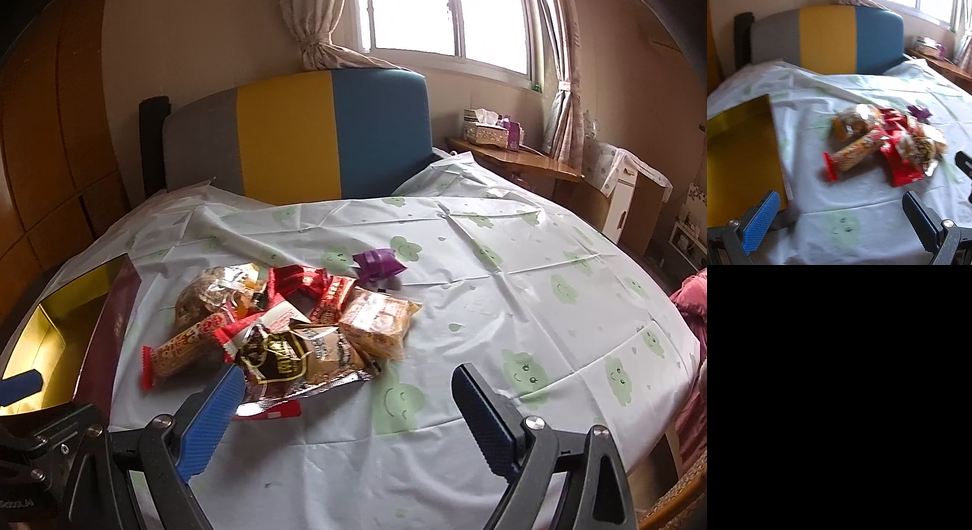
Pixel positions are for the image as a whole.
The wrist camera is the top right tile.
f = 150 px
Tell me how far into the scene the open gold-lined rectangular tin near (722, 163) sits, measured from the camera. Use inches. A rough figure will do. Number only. 9
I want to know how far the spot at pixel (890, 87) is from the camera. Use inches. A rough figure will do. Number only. 18
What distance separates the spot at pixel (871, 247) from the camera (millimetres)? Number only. 136
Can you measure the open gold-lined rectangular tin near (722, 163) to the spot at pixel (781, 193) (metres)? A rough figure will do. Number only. 0.16
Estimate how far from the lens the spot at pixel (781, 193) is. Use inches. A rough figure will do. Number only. 8
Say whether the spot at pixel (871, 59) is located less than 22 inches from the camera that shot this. nope
